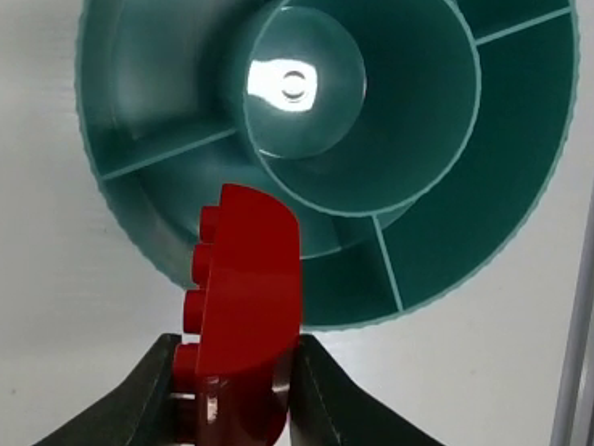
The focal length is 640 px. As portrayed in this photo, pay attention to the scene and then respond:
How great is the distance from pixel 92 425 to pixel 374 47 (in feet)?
0.589

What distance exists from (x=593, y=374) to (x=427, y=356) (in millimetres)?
114

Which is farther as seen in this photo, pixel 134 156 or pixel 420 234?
pixel 420 234

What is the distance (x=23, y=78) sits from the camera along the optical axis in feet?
0.828

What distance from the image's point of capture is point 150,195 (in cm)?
22.3

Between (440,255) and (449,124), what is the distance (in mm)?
58

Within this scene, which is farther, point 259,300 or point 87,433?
point 259,300

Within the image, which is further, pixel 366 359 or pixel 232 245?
pixel 366 359

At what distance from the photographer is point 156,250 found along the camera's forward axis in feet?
0.629

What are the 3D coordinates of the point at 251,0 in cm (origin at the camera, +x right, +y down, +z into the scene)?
(-1.7, -8.3, 23.9)

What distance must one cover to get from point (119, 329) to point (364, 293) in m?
0.125

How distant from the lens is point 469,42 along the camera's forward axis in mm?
163

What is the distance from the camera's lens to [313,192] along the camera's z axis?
18.3 cm

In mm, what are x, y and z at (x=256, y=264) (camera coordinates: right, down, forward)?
(-9, 9, 133)

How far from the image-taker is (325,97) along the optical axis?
0.252 m

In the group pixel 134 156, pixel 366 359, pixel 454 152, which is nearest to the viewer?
pixel 454 152

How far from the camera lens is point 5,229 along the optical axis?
0.867ft

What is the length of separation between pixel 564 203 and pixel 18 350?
26.6 cm

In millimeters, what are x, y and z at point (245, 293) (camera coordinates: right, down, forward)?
(-10, 14, 126)

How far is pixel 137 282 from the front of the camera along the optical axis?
11.08 inches

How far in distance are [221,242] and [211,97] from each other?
0.393ft

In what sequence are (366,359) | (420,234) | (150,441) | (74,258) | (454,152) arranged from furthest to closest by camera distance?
1. (366,359)
2. (74,258)
3. (420,234)
4. (454,152)
5. (150,441)

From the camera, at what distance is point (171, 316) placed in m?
0.288
